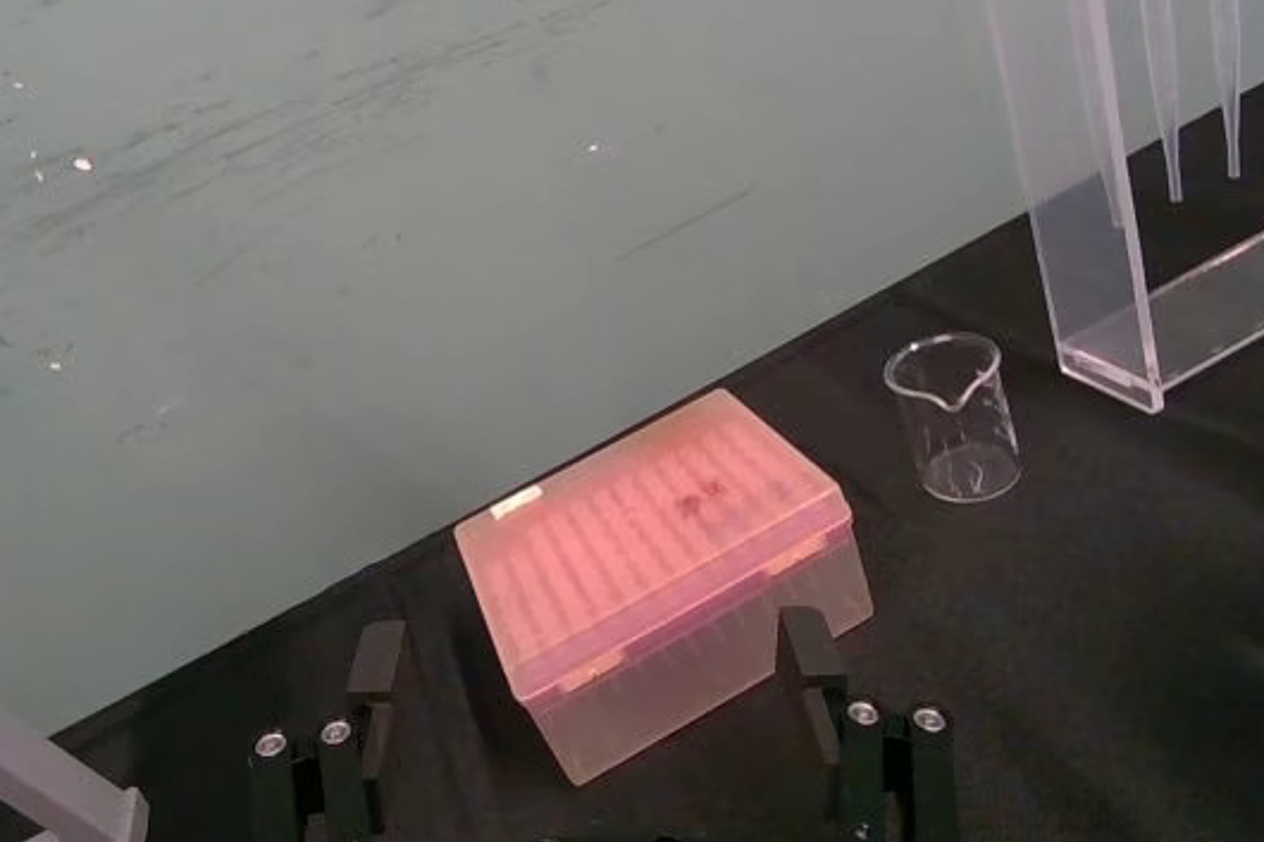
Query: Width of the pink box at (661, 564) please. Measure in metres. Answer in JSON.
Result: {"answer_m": 0.117}
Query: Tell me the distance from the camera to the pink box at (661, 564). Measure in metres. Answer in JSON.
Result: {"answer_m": 0.301}
